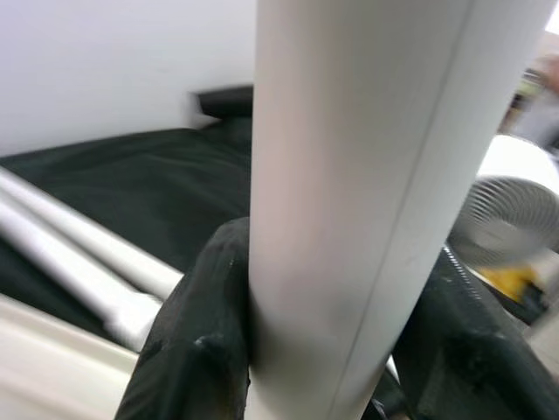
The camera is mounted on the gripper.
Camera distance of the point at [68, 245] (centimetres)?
38.3 cm

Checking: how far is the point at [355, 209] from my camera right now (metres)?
0.052 m

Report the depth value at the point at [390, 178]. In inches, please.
2.1 in

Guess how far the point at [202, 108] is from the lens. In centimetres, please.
78.7 cm

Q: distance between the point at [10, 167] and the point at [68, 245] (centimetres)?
18.2 cm

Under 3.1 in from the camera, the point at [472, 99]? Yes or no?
yes

